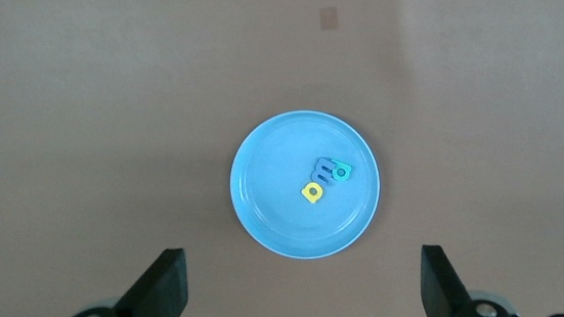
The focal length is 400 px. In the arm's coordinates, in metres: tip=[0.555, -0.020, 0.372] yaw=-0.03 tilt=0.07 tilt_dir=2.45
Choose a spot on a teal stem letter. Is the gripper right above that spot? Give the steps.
Teal stem letter: pixel (340, 173)
Where the gripper would land: (338, 137)
Gap right in the image ~ 0.001 m
Gap up in the image ~ -0.049 m
Image right, in the arm's axes = (cos(yaw), sin(yaw)) = (cos(-0.03), sin(-0.03)) = (1.000, -0.030)
Image up, in the arm's axes = (-sin(yaw), cos(yaw)) = (0.030, 1.000)
Move = gap right * image right + gap up * image up = 0.001 * (1.000, -0.030) + (-0.049) * (0.030, 1.000) = (0.000, -0.049) m
Target = tip + move = (0.555, -0.020) + (0.000, -0.049) = (0.555, -0.069) m
Distance to move = sqrt(0.000**2 + (-0.049)**2) = 0.049 m
Lined up (within 0.02 m)? 0.049 >= 0.02, so no
